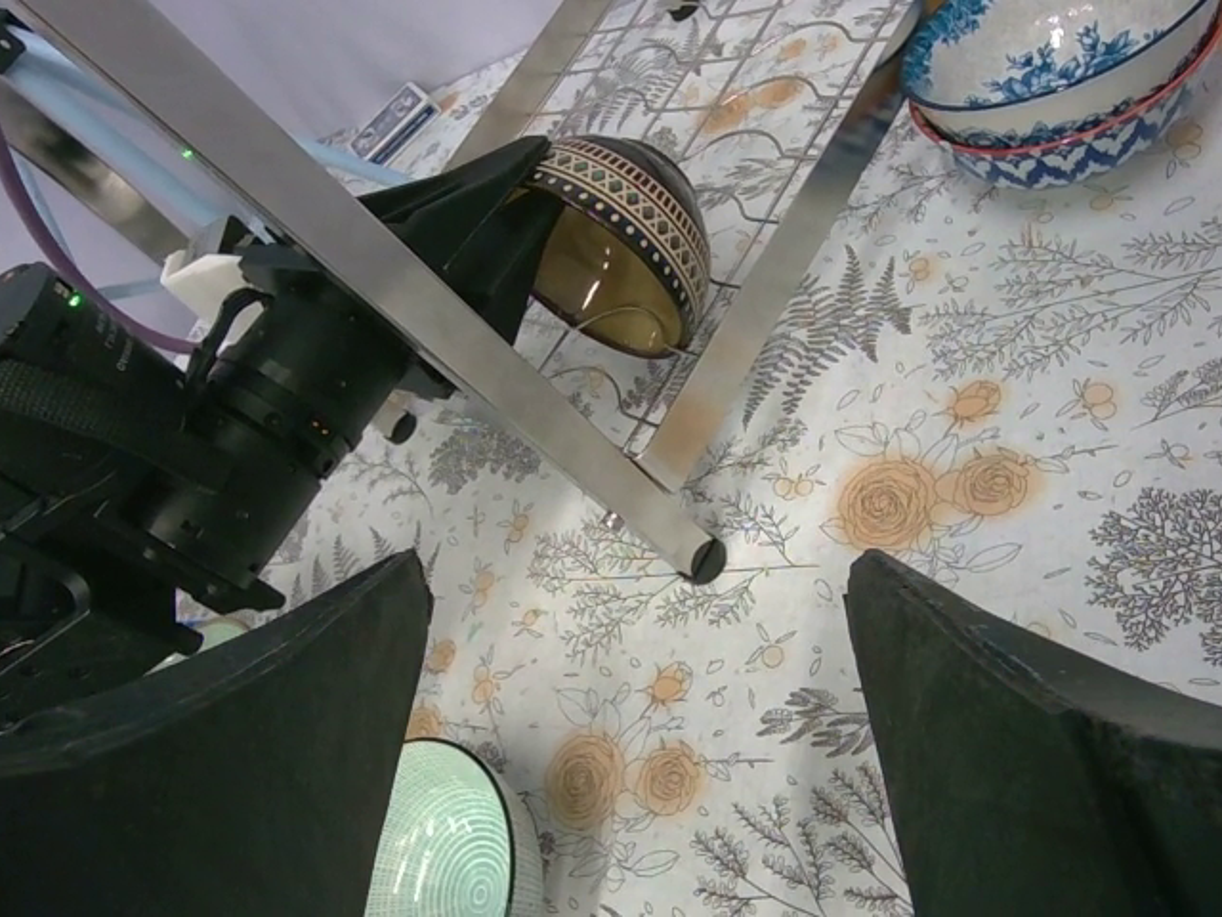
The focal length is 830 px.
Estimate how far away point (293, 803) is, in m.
0.093
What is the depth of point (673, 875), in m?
0.310
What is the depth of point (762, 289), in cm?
35.4
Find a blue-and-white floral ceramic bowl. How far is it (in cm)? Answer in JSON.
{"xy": [1022, 67], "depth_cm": 37.1}
